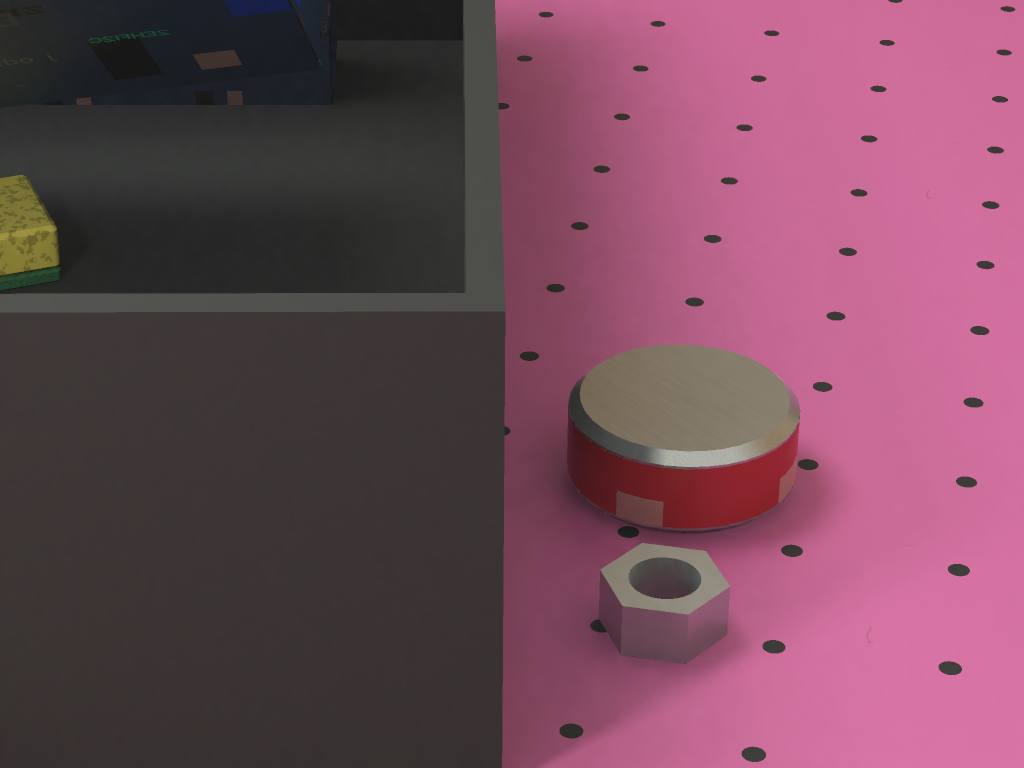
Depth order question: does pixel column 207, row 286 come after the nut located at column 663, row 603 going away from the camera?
Yep.
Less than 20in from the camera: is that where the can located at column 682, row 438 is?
Nope.
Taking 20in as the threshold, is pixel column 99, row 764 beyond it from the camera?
Yep.
